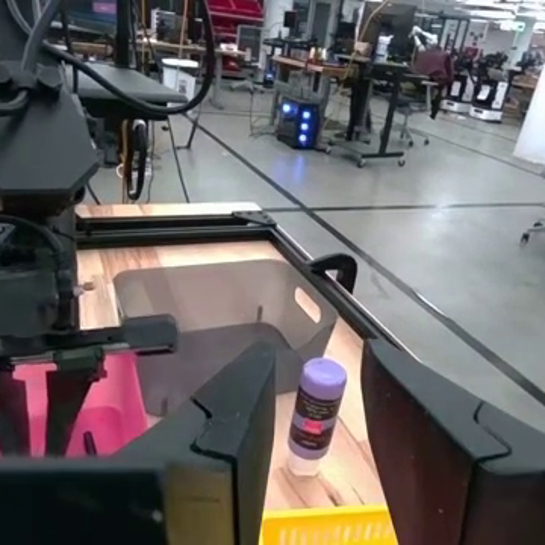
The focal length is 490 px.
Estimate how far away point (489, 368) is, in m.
2.143
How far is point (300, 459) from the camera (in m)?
0.386
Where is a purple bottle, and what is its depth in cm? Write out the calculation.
Location: (323, 376)
Opposite edges: (294, 412), (335, 422)
Span in the image = √((335 − 294)² + (422 − 412)²) = 42 px
True span ≈ 3.2 cm
Depth = focal length × true span / span in the image = 490 × 3.2 / 42 = 37.3 cm
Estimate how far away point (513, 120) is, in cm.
663.5
